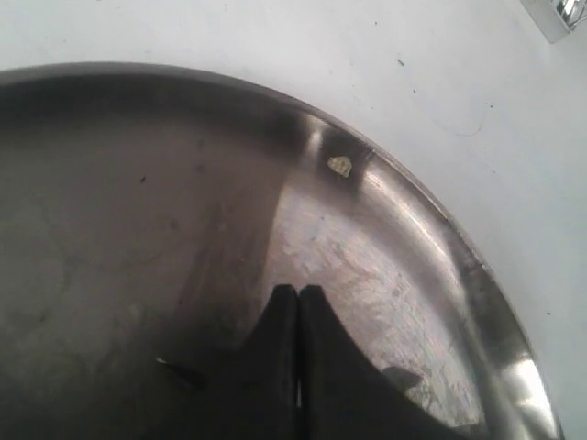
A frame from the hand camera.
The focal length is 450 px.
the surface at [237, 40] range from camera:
7.0 in
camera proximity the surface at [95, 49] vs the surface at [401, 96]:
the surface at [95, 49]
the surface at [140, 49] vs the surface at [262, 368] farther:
the surface at [140, 49]
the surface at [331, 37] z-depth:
8.4 in
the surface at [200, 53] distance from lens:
6.5 in
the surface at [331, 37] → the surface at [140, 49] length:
3.8 in
